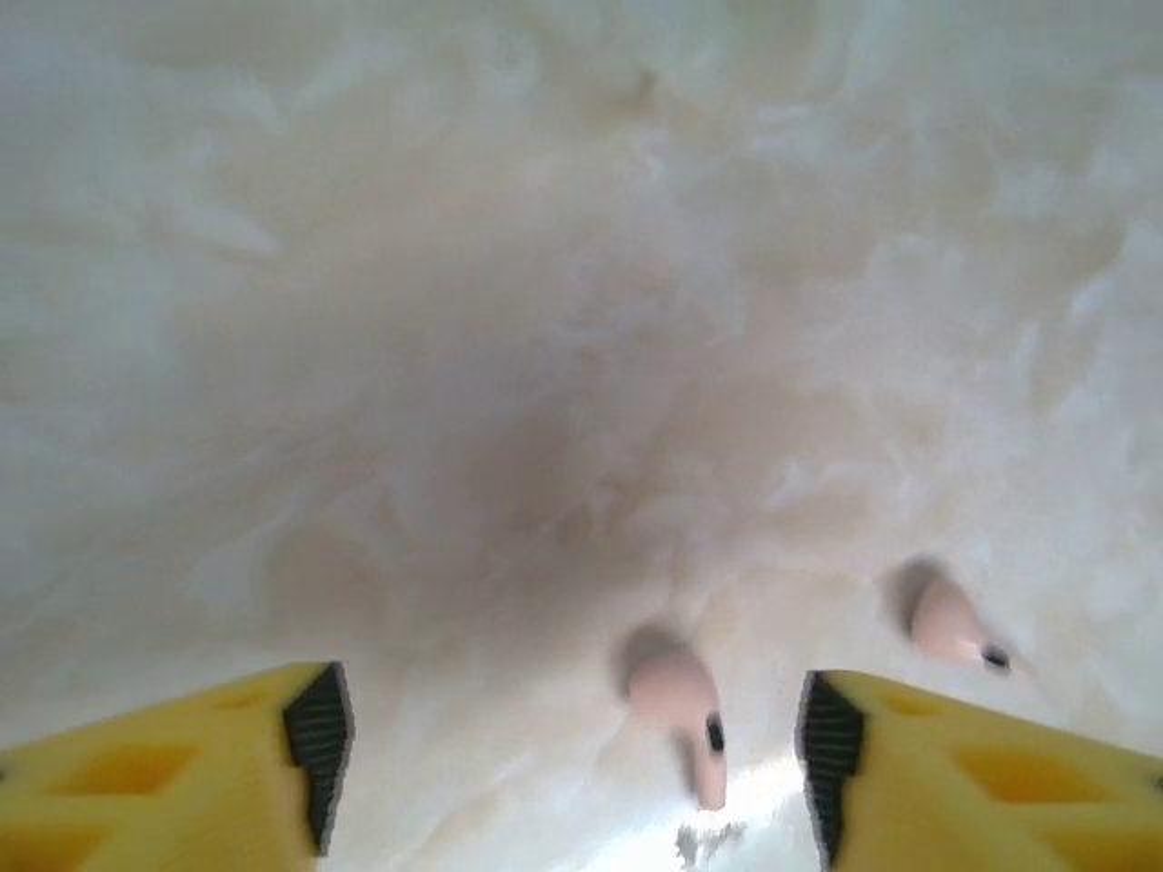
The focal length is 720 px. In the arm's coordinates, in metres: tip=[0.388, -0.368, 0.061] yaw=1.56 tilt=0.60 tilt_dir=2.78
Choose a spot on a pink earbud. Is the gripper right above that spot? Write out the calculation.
Pink earbud: pixel (673, 685)
Spot straight below the gripper: (521, 643)
Error right in the image ≈ 0.030 m
Error up in the image ≈ -0.009 m
Image right, in the arm's axes = (cos(yaw), sin(yaw)) = (cos(1.56), sin(1.56)) = (0.011, 1.000)
Image up, in the arm's axes = (-sin(yaw), cos(yaw)) = (-1.000, 0.011)
Move = error right × image right + error up × image up = 0.030 × (0.011, 1.000) + (-0.009) × (-1.000, 0.011) = (0.009, 0.030) m
New position = tip + move = (0.388, -0.368) + (0.009, 0.030) = (0.397, -0.338) m
Length of the move = √(0.009² + 0.030²) = 0.031 m
Lined up (within 0.02 m)? 0.031 ≥ 0.02, so no
